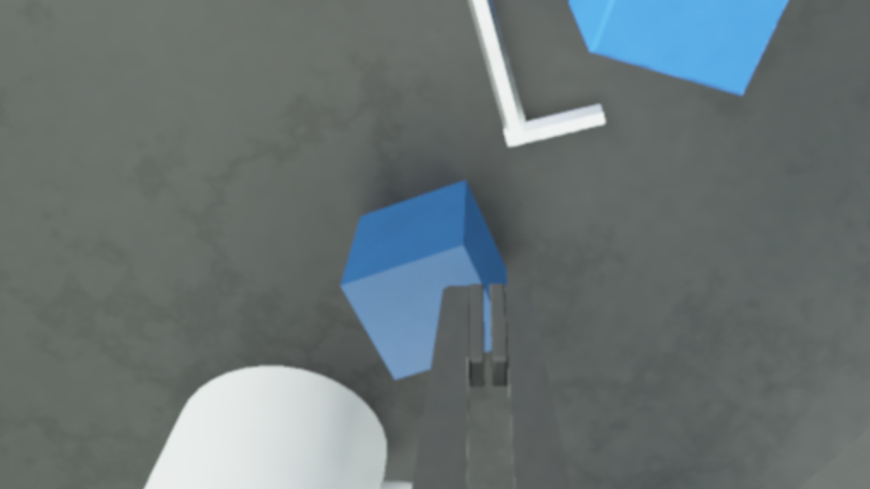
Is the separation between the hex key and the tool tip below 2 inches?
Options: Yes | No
No
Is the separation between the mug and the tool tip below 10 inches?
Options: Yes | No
Yes
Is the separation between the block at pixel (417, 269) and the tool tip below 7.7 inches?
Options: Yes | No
Yes
